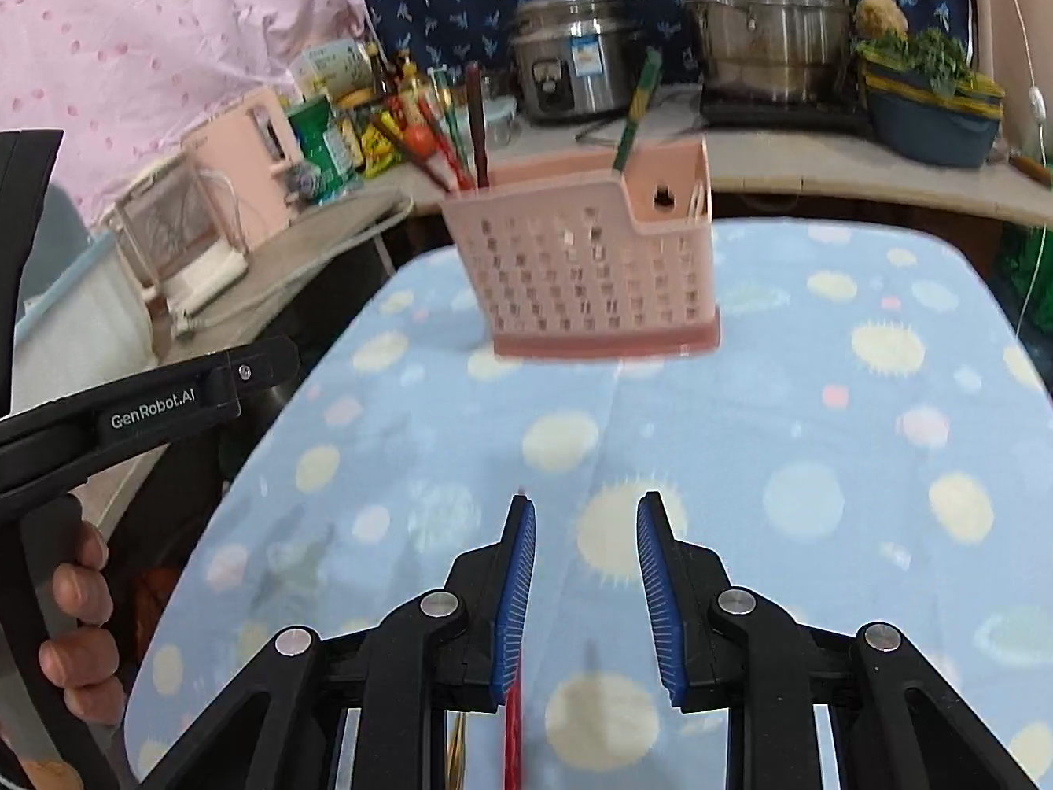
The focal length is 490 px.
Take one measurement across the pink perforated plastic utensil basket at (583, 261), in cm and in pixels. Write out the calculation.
Actual size ≈ 15.9 cm
Edges: (571, 151), (592, 358)
Size in pixels = √((592 - 571)² + (358 - 151)²) = 208 px
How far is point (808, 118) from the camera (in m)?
0.613
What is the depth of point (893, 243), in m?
0.431
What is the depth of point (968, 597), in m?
0.180
